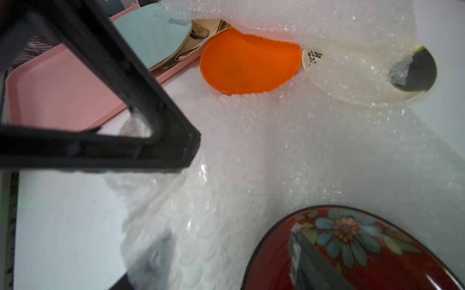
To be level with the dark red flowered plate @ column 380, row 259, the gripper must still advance 0.011 metres.
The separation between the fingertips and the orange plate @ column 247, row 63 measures 0.232 metres.
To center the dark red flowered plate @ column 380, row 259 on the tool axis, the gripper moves 0.111 metres right and 0.039 metres down.
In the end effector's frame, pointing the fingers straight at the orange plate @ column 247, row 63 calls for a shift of 0.024 metres right and 0.078 metres up.
